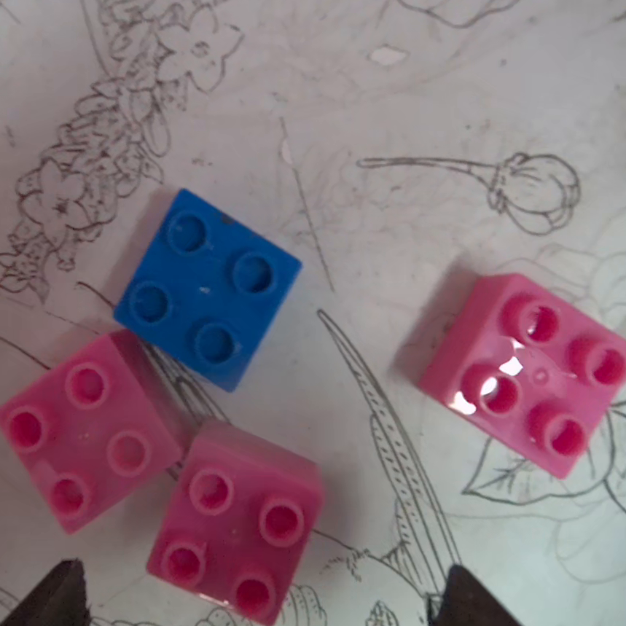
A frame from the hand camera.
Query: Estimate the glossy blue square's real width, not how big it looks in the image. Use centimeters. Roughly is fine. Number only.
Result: 3
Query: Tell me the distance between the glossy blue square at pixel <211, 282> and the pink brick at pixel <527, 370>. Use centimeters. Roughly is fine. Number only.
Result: 7
